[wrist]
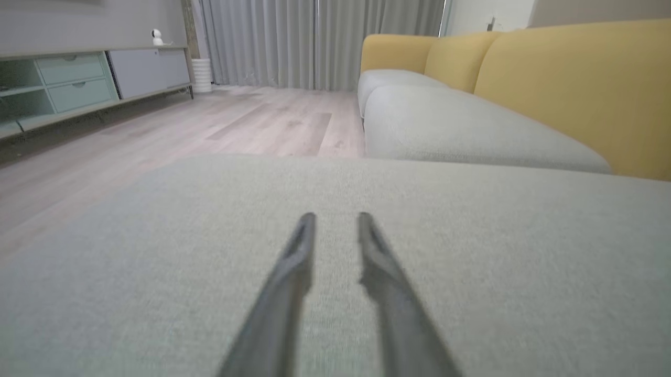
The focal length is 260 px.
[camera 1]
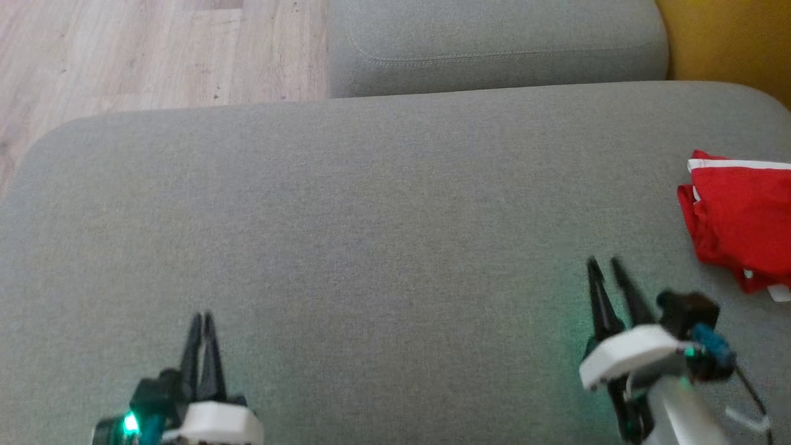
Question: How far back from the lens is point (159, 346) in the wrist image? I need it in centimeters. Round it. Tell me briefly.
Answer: 16 cm.

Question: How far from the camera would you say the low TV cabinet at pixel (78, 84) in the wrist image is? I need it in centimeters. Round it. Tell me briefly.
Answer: Approximately 145 cm.

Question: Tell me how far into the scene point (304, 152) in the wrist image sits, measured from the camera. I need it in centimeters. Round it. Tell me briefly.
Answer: It's 146 cm away.

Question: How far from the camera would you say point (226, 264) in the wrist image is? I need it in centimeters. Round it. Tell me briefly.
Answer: Approximately 21 cm.

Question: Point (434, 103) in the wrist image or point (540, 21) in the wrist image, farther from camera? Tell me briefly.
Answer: My answer is point (540, 21) in the wrist image.

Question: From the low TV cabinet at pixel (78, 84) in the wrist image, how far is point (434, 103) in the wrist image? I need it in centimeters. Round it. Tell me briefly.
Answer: About 199 cm, straight-line.

